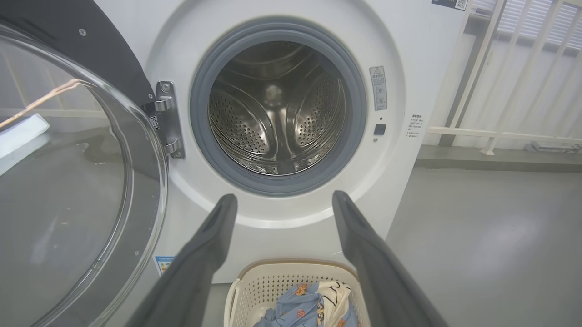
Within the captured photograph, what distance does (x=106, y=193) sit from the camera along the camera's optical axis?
287 millimetres

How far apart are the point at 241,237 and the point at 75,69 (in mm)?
426

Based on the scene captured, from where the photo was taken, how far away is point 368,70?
0.408 metres

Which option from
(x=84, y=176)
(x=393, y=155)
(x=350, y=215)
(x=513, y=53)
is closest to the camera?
(x=350, y=215)

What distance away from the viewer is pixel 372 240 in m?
0.075

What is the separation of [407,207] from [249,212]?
0.850m

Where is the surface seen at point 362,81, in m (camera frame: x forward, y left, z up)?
(0.418, -0.134, 0.176)

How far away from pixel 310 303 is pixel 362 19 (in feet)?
1.796

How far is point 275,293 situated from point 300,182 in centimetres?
30.9

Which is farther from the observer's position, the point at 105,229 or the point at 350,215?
the point at 105,229

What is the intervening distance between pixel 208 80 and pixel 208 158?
0.486 feet

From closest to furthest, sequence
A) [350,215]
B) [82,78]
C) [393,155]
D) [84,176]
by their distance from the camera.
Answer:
[350,215] < [82,78] < [84,176] < [393,155]

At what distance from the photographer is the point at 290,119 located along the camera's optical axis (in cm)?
76.2

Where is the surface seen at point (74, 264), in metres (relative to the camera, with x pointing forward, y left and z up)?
(0.260, 0.261, -0.108)

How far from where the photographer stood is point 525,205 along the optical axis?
44.99 inches

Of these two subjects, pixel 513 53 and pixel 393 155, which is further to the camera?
pixel 513 53

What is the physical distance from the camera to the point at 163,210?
28.6 centimetres

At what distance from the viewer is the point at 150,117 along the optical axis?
344 millimetres

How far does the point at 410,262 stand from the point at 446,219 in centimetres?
38.9

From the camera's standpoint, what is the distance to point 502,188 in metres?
1.300

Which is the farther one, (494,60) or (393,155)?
(494,60)

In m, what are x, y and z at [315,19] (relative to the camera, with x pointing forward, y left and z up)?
(0.359, -0.041, 0.254)

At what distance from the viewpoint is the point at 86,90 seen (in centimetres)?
23.4
